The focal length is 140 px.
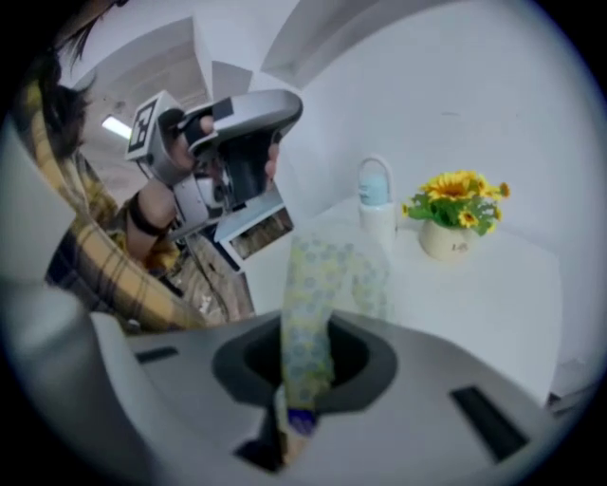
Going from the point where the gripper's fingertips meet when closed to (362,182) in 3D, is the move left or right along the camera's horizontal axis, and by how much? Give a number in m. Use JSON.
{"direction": "right", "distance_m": 0.116}

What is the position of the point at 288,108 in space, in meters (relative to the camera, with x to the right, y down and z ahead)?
(-0.015, -0.114, 0.097)

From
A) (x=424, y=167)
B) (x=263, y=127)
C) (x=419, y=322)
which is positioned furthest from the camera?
(x=424, y=167)

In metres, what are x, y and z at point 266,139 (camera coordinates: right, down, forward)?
(-0.041, -0.103, 0.125)

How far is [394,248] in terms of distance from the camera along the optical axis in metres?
0.318

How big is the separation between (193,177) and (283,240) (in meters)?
0.469

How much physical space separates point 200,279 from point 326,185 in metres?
2.405

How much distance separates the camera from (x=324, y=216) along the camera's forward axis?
608 millimetres

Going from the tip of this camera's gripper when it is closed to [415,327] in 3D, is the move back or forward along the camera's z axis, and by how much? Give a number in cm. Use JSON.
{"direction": "forward", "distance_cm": 7.0}

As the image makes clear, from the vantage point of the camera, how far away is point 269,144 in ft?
0.420

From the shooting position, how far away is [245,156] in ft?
0.433

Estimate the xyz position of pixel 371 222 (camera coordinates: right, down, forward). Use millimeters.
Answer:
(138, -38, 287)

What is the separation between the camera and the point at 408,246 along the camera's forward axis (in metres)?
0.308

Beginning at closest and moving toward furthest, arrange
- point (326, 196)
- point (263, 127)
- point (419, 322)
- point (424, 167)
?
point (263, 127)
point (419, 322)
point (424, 167)
point (326, 196)

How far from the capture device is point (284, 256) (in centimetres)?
47.6

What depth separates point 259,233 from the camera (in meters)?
2.515

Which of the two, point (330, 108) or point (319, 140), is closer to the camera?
point (330, 108)

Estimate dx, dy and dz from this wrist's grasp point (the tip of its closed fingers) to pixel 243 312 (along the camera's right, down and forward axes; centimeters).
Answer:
(-62.4, 67.1, 116.3)

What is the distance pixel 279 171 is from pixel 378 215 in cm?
66.6

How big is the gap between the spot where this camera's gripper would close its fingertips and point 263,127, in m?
0.158

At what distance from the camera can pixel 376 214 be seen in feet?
0.878

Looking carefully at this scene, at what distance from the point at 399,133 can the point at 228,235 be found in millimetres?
1220

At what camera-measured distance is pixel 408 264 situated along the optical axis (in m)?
0.273

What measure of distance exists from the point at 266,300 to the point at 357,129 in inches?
25.44

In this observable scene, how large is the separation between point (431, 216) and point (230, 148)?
35.4 cm

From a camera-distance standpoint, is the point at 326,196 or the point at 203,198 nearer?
the point at 203,198

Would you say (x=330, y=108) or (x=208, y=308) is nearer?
(x=330, y=108)
